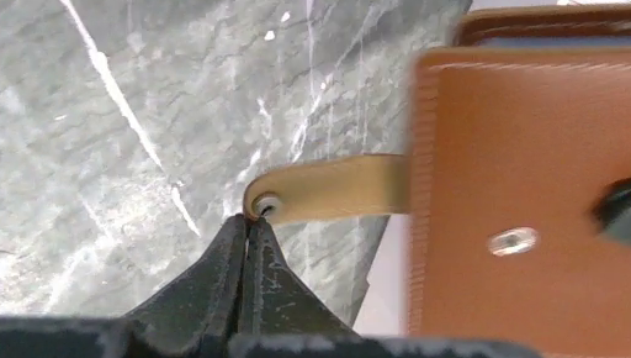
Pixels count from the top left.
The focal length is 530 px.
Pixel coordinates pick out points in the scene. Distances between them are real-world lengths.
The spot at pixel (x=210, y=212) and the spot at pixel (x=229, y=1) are 10cm apart.
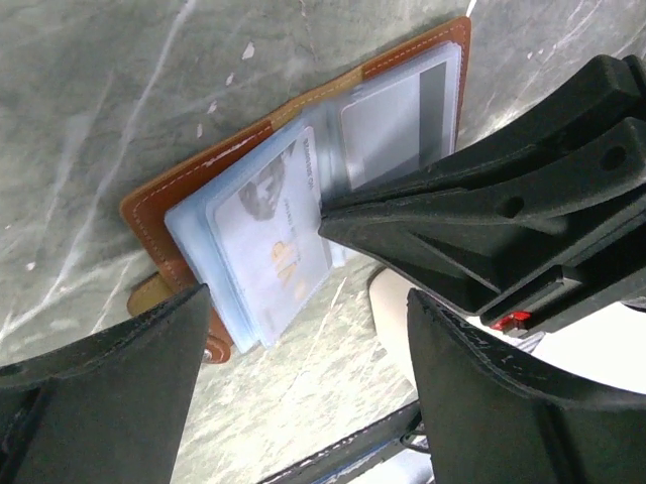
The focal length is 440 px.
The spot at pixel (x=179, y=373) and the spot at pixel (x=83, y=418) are 5cm apart.
